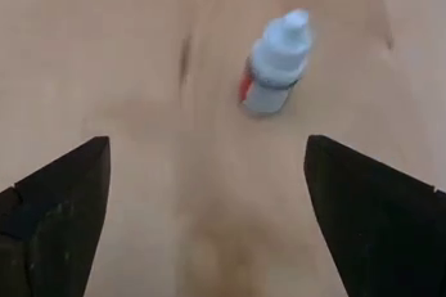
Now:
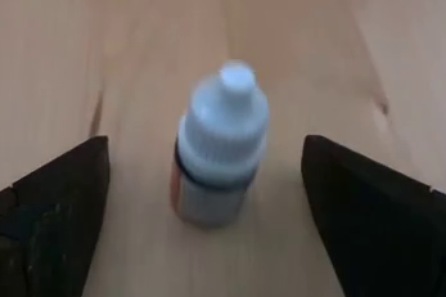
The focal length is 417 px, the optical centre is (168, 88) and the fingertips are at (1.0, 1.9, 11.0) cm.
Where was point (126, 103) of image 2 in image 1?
[207, 36]
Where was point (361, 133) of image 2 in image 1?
[371, 62]
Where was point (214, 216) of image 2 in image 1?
[266, 107]
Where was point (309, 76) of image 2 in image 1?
[337, 19]
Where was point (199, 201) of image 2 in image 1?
[259, 96]
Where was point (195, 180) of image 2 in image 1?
[259, 82]
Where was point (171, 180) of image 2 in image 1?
[241, 84]
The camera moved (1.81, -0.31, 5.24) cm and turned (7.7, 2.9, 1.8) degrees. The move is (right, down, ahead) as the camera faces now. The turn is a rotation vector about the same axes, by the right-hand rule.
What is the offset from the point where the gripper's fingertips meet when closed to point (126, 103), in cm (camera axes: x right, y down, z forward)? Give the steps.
Same point in image 1: (207, 36)
Lens distortion: small
Without the rotation = (207, 36) rotated by (-7.7, -2.9, -1.8) degrees = (185, 92)
Disparity in x = 185 - 126 = 59 px
Pixels from centre = 185 - 168 = 17 px
Depth = (focal length * move right - pixels from centre * move ahead) / disparity = (417 * 1.81 - 17 * 5.24) / 59 = (754.77 - 89.08) / 59 = 665.69 / 59 = 11.3 cm
Right of the camera = (x - centre x) * depth / focal length = (126 - 168) * 11.3 / 417 = -1.1 cm
Down from the camera = (y - centre y) * depth / focal length = (103 - 88) * 11.3 / 417 = 0.4 cm
Offset = (right, down, depth) - fingertips = (-1.1, 0.4, 11.3) - (1.0, 1.9, 11.0) = (-2.1, -1.5, 0.3) cm
Between the fingers? maybe
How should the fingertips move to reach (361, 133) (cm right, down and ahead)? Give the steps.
Same point in image 1: (371, 62)
Lens distortion: small
Without the rotation = (371, 62) rotated by (-7.7, -2.9, -1.8) degrees = (345, 112)
Disparity in y = 112 - 133 = -21 px
Pixels from centre = 112 - 88 = 24 px
Depth = (focal length * move down - pixels from centre * move ahead) / disparity = (417 * (-0.31) - 24 * 5.24) / (-21) = (-129.27 - 125.76) / (-21) = -255.03 / (-21) = 12.1 cm
Right of the camera = (x - centre x) * depth / focal length = (361 - 168) * 12.1 / 417 = 5.6 cm
Down from the camera = (y - centre y) * depth / focal length = (133 - 88) * 12.1 / 417 = 1.3 cm
Offset = (right, down, depth) - fingertips = (5.6, 1.3, 12.1) - (1.0, 1.9, 11.0) = (4.6, -0.6, 1.1) cm
Between the fingers? maybe
